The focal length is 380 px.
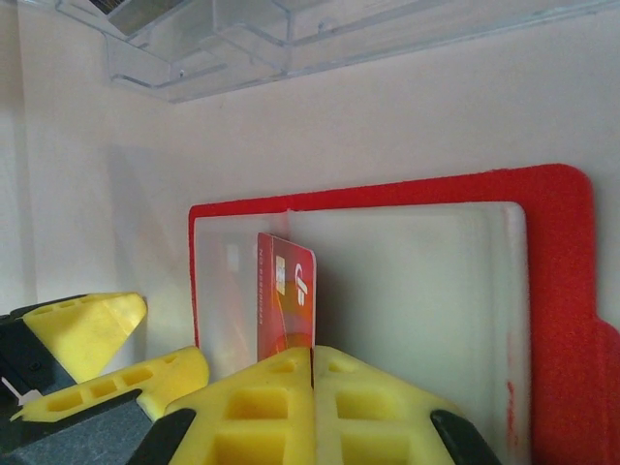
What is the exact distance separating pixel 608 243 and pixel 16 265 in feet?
2.355

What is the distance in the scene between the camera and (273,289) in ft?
0.426

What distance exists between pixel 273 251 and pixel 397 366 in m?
0.054

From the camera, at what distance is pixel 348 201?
116 millimetres

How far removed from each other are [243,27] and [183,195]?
0.087m

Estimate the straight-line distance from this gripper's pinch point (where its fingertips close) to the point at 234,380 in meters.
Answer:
0.025

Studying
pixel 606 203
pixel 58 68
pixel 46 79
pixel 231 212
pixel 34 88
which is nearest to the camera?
pixel 606 203

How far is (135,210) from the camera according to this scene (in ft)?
0.817

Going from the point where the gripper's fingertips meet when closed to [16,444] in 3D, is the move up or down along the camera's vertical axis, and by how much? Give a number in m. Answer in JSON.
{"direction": "down", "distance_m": 0.027}

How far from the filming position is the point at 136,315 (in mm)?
236

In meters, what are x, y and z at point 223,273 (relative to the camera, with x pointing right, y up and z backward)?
(-0.037, -0.018, -0.166)

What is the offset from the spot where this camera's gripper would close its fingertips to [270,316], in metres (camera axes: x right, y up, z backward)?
(-0.014, 0.004, -0.039)

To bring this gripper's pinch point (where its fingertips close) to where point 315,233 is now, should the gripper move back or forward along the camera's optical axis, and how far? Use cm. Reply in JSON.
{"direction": "forward", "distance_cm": 3.3}

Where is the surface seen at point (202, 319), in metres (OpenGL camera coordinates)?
(-0.050, -0.041, -0.180)

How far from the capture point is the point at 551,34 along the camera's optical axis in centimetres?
7.6

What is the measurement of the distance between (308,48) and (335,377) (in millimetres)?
104

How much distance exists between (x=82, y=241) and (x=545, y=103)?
0.381 metres

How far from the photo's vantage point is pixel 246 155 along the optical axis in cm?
15.5

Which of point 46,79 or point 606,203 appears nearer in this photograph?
point 606,203

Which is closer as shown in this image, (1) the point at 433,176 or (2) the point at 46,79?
(1) the point at 433,176

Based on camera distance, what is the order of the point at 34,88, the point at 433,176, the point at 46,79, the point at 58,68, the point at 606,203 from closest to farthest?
the point at 606,203 → the point at 433,176 → the point at 58,68 → the point at 46,79 → the point at 34,88

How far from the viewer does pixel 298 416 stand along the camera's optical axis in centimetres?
6.3

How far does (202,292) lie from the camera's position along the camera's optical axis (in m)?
0.179

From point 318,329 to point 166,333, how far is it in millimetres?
128

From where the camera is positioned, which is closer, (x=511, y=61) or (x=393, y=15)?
(x=511, y=61)

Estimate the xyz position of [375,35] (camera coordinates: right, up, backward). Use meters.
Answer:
(0.019, 0.056, -0.107)

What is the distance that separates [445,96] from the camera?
3.67 inches
